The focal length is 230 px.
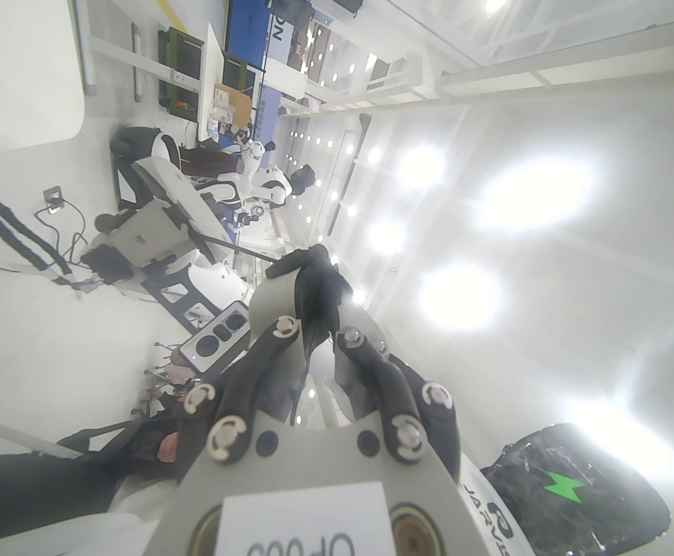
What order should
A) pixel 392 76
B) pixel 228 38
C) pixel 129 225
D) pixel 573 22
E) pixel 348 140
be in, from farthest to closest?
pixel 348 140 → pixel 392 76 → pixel 228 38 → pixel 573 22 → pixel 129 225

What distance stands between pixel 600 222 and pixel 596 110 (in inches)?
54.56

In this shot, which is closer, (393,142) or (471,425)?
(471,425)

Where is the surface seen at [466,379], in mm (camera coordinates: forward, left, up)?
(3523, -2141, -1555)

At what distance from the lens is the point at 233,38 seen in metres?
4.274

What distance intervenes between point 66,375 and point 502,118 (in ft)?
18.925

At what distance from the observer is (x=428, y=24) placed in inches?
160.18

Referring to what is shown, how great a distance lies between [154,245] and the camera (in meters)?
0.122

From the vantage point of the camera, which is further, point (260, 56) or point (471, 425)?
point (260, 56)

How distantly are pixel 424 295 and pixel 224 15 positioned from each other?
6.155 meters

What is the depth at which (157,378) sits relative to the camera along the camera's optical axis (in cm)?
328.4

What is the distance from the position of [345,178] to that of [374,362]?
7.124 metres

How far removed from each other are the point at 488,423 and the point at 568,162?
3534mm

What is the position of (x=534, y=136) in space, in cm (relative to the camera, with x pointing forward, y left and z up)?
(323.5, -289.5, 193.0)

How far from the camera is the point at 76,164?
134.1 cm

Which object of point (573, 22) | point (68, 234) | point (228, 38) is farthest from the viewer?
point (228, 38)

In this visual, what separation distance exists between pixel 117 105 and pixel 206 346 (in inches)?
91.96

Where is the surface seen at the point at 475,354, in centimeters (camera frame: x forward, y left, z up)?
(345.0, -222.8, -114.4)

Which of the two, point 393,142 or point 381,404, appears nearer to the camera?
point 381,404

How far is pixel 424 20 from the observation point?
403.3 centimetres

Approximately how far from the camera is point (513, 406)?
9.863ft

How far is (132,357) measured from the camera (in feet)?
8.453

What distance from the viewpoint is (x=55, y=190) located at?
47.65 inches
